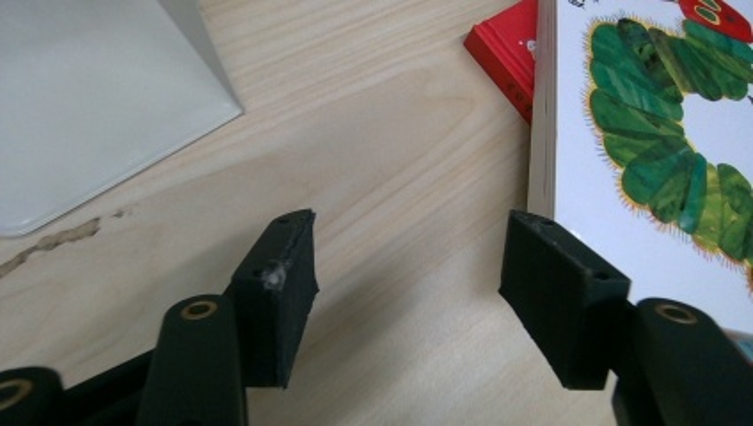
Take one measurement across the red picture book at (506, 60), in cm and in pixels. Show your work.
Real span ≈ 2.5 cm
Endpoints: (475, 59), (534, 62)
Apparent span = √((534 - 475)² + (62 - 59)²) = 59 px
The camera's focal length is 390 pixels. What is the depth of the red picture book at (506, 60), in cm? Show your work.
Depth = focal length × real span / apparent span = 390 × 2.5 / 59 = 16.5 cm
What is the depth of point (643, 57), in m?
0.17
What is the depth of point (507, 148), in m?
0.17
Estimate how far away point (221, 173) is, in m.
0.14
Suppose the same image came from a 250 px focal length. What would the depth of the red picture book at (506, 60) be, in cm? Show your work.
Depth = focal length × real span / apparent span = 250 × 2.5 / 59 = 10.6 cm
